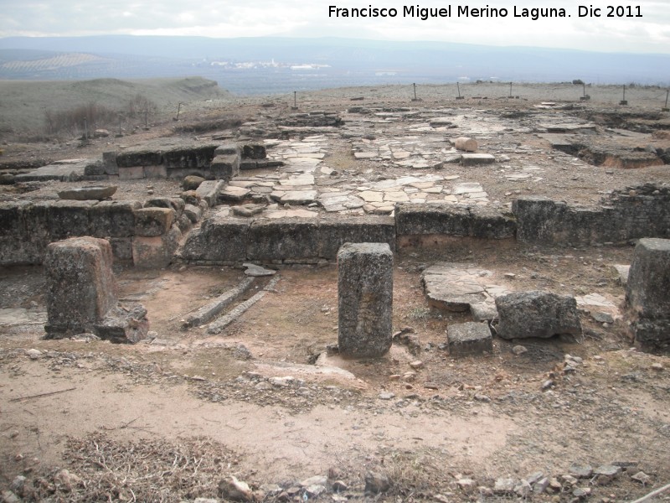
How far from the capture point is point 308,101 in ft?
88.4

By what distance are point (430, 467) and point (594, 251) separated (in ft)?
17.4

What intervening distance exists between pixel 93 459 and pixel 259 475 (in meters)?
0.95

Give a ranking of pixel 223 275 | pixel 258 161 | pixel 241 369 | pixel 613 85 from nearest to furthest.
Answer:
1. pixel 241 369
2. pixel 223 275
3. pixel 258 161
4. pixel 613 85

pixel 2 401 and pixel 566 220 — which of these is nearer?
pixel 2 401

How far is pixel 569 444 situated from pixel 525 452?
30 centimetres

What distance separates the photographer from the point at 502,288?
21.4 ft

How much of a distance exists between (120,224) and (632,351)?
616 cm

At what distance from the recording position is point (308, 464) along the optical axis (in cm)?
334

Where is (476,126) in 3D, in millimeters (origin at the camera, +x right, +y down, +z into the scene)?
(3985, -3515, 16719)

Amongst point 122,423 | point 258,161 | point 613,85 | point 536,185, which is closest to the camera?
point 122,423

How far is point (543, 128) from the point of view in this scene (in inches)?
625

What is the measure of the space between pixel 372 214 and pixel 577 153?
21.4 ft

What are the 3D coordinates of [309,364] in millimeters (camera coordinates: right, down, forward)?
(-228, 1007, 5324)

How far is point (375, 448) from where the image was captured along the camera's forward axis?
11.5 feet

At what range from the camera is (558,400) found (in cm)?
412

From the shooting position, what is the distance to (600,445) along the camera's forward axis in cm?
357

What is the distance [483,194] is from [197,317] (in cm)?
524

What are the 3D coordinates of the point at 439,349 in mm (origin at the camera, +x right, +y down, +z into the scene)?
(959, 897, 5477)

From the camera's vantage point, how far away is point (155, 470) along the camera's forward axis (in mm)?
3271

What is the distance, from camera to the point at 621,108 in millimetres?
20219

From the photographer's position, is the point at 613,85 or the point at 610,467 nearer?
the point at 610,467
